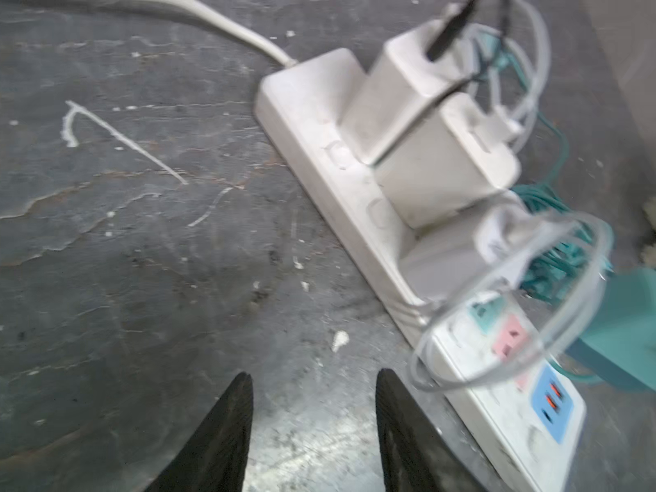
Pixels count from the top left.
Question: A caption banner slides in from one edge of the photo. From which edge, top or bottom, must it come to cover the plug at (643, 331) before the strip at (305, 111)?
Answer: bottom

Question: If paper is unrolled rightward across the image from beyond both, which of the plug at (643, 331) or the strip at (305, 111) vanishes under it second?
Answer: the plug

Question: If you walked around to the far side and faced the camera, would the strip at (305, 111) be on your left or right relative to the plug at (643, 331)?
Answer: right

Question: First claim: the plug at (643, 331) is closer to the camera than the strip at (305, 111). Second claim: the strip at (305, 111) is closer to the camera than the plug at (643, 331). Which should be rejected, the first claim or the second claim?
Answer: the second claim

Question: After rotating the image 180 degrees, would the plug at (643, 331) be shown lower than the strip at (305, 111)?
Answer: no

